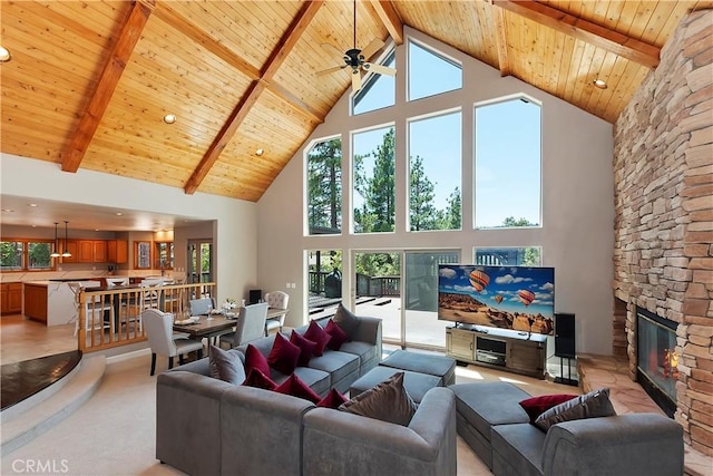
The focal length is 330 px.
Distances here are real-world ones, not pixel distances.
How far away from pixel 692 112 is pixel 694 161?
0.39m

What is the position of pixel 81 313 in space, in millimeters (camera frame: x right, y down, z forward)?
(-4162, 1148, 5055)

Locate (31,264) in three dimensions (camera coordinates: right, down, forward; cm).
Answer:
(-922, 76, 947)

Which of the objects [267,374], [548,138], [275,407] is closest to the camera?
[275,407]

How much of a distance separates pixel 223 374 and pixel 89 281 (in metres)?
7.62

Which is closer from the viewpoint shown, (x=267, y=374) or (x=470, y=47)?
(x=267, y=374)

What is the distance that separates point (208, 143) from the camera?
612cm

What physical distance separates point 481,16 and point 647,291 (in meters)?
3.92

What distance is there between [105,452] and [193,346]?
189 cm

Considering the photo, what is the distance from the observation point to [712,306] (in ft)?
8.33

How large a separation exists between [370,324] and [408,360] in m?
1.08

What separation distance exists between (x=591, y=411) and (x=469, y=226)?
395cm

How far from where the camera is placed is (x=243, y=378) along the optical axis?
2883 millimetres

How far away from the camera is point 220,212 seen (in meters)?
7.49

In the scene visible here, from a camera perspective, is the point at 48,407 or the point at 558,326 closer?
the point at 48,407

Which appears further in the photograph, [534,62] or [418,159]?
[418,159]

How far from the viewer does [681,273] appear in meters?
2.75

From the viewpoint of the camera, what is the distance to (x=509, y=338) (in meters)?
4.80

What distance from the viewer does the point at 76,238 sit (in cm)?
1038

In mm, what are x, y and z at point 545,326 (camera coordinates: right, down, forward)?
(2608, 1215, 4605)

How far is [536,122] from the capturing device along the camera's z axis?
17.8ft

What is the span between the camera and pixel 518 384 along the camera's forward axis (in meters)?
4.50

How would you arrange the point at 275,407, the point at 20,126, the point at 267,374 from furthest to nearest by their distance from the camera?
the point at 20,126
the point at 267,374
the point at 275,407
